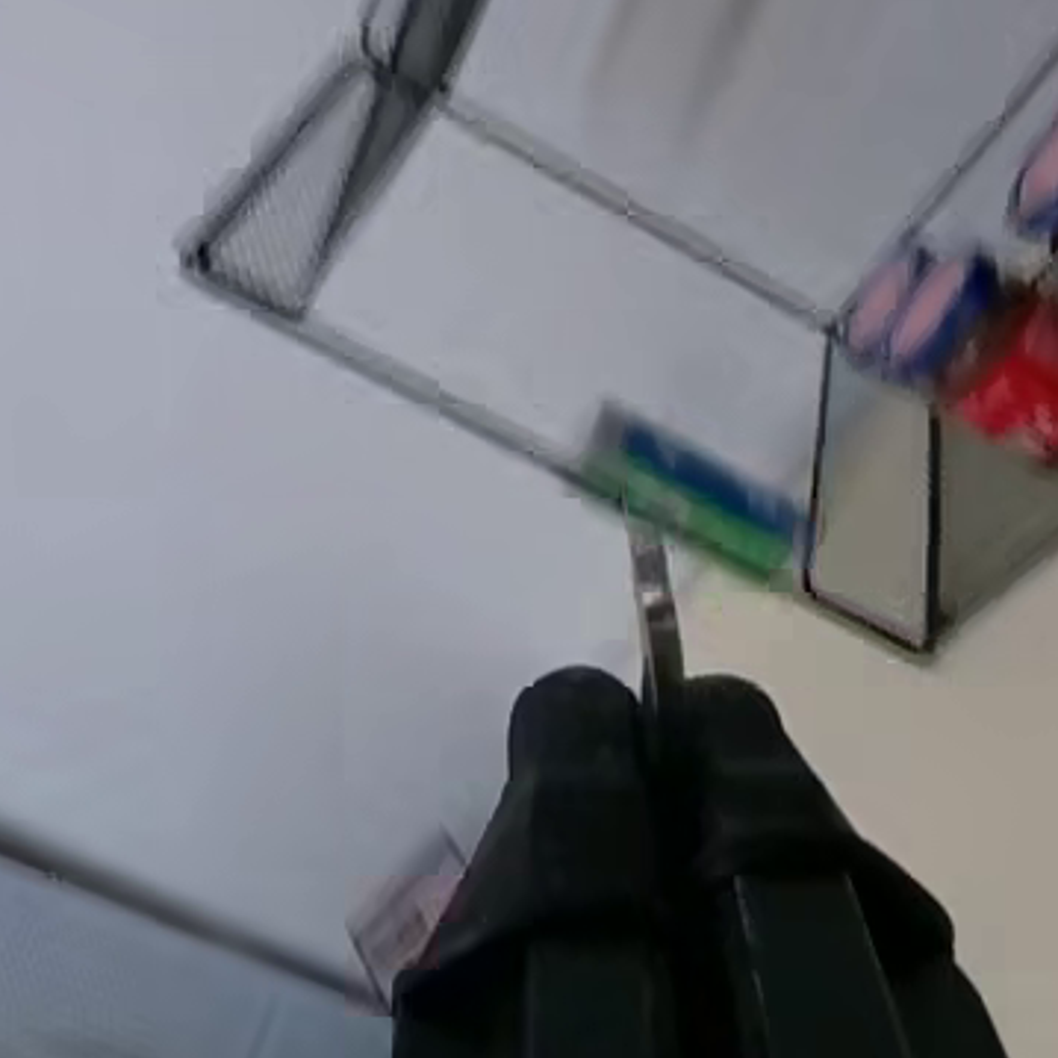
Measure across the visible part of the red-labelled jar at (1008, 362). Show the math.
Real size: about 5.2 cm
Edge pixels: (970, 427), (1047, 298)
Size in pixels = sqrt((1047 - 970)^2 + (427 - 298)^2) = 150 px
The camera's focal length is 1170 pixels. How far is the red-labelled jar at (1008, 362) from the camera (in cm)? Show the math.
Depth = focal length * real size / size in pixels = 1170 * 5.2 / 150 = 40.6 cm
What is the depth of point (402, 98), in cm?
48.9
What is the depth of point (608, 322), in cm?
70.3
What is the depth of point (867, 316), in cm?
49.4
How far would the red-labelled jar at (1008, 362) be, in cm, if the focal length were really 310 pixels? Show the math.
Depth = focal length * real size / size in pixels = 310 * 5.2 / 150 = 10.7 cm
